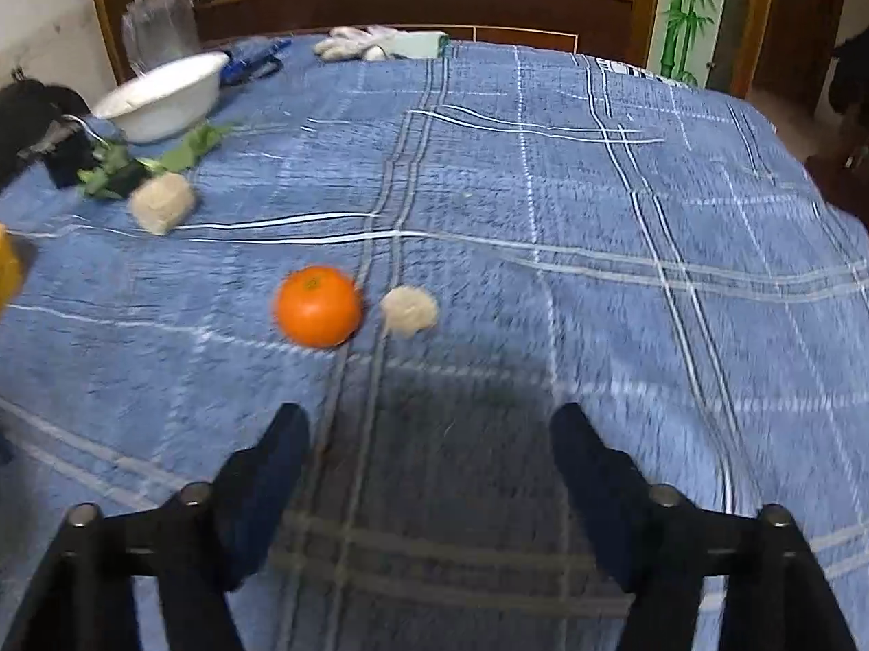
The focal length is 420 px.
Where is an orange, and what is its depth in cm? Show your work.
Position in the image: (316, 306)
Opposite edges: (273, 307), (361, 307)
Size in pixels = 361 - 273 = 88 px
True size: about 3.6 cm
Depth = focal length * true size / size in pixels = 420 * 3.6 / 88 = 17.2 cm
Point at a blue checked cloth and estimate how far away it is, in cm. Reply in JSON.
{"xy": [618, 242], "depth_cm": 21.6}
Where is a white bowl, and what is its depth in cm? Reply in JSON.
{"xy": [156, 105], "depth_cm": 29.1}
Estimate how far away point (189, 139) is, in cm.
29.2
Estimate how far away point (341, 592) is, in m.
0.110
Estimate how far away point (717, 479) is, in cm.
12.4
